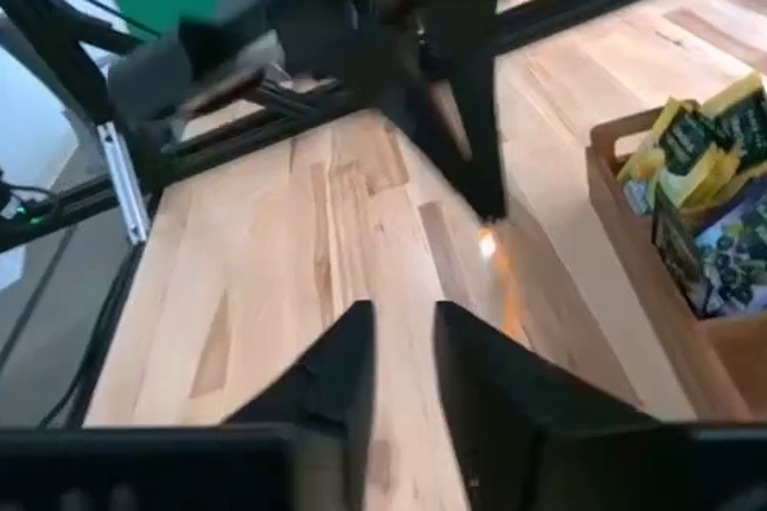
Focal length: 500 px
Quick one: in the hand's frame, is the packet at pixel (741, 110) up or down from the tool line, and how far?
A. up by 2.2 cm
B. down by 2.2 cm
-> A
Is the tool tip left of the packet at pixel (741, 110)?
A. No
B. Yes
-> B
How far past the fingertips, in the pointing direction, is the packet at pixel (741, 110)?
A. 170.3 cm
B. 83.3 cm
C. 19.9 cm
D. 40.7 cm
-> C
